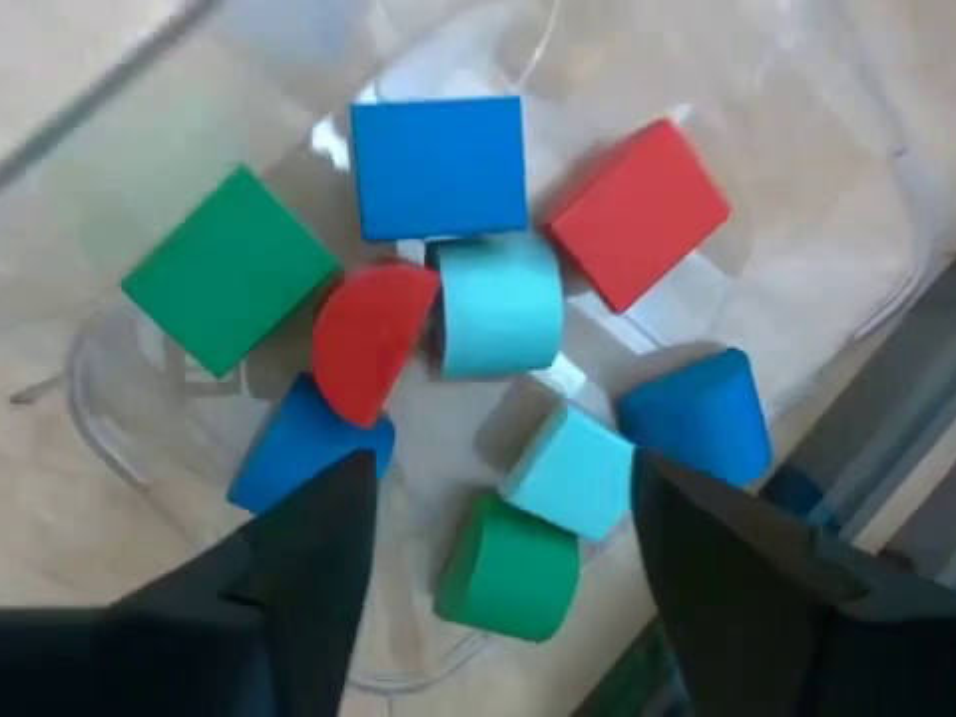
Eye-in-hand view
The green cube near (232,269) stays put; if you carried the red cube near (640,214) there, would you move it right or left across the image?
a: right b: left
b: left
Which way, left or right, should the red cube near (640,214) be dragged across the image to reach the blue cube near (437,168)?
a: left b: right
a: left
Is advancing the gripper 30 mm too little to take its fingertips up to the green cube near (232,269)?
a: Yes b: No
a: Yes
